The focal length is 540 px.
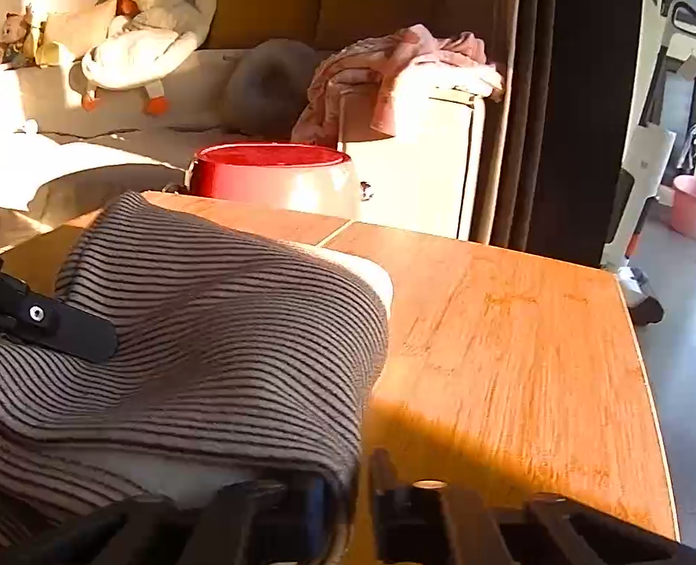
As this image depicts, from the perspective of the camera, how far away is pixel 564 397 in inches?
11.08

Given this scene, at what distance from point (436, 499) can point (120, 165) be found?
1.236 metres

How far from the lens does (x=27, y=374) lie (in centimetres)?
16.0

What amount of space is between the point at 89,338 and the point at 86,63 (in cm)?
188.5

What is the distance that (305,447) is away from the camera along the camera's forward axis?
0.378ft

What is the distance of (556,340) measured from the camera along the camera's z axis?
34.6 centimetres

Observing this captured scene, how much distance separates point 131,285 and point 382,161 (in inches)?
29.45

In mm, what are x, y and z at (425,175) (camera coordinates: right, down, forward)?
(133, -186, 914)

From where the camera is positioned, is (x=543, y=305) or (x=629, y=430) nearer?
(x=629, y=430)

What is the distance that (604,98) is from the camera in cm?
121.0

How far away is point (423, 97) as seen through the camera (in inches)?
34.18

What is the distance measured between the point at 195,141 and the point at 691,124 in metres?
3.492

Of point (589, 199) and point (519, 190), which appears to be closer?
point (519, 190)

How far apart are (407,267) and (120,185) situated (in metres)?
0.897

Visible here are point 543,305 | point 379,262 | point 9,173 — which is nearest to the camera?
point 543,305

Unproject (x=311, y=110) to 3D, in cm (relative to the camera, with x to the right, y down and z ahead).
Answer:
(-7.2, -35.0, 105.1)

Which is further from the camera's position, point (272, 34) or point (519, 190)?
point (272, 34)

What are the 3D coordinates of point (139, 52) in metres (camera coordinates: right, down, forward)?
(-0.688, -0.784, 1.595)

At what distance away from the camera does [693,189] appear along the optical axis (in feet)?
10.093

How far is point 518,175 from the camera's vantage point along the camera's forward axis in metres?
1.069

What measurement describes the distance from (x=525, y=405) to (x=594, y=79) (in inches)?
46.70

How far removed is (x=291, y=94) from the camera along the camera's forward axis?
1.462 metres

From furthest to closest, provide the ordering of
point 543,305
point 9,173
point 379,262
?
point 9,173 > point 379,262 > point 543,305
